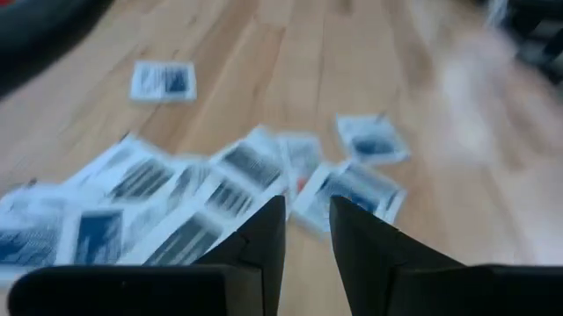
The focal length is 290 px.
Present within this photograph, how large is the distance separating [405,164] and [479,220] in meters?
0.06

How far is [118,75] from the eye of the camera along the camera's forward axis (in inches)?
9.25

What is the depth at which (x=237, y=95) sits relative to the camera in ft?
0.79

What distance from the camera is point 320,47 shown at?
31.4 centimetres

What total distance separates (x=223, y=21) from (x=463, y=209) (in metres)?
0.30

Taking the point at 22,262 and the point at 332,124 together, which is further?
the point at 332,124

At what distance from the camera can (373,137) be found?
0.748 feet

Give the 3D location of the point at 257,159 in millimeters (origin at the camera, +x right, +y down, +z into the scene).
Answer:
(-18, -1, 194)

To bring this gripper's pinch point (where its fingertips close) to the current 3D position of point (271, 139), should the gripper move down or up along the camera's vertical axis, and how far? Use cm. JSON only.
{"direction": "up", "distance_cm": 3.5}

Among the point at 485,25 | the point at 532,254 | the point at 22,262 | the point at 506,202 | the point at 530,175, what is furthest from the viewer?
the point at 485,25

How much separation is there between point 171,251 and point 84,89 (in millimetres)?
159

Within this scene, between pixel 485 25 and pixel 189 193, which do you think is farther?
pixel 485 25

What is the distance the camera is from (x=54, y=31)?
0.26 metres

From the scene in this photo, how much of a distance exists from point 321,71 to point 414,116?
0.10 meters

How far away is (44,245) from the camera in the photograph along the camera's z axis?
0.450ft

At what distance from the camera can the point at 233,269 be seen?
0.120 ft

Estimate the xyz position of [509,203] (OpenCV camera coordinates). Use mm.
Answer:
(163, 31, 203)

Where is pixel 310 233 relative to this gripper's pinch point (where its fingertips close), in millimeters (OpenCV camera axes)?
(6, 23, 55)

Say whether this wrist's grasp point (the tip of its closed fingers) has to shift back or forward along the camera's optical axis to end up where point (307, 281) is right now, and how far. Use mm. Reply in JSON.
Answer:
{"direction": "forward", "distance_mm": 38}

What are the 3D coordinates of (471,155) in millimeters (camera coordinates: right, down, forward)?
(153, -4, 231)

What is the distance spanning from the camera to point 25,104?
0.20 metres

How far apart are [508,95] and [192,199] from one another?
0.34 meters

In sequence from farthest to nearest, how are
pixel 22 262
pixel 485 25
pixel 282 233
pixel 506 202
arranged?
1. pixel 485 25
2. pixel 506 202
3. pixel 22 262
4. pixel 282 233

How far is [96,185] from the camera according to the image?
0.16 metres

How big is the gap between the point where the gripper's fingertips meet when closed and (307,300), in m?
0.06

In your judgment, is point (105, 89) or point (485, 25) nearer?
point (105, 89)

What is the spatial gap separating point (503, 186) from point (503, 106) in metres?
0.12
